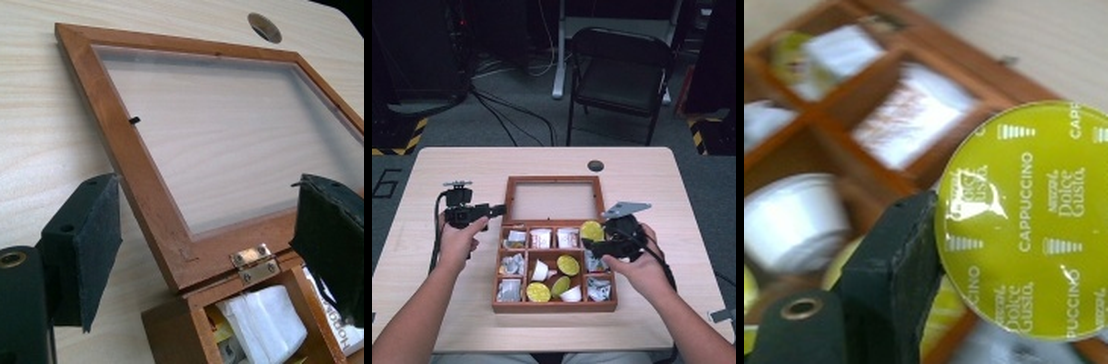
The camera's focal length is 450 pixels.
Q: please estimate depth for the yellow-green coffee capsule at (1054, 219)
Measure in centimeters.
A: About 8.3 cm
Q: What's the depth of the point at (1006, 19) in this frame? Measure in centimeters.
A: About 31.6 cm
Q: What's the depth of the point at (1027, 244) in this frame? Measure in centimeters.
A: About 8.4 cm
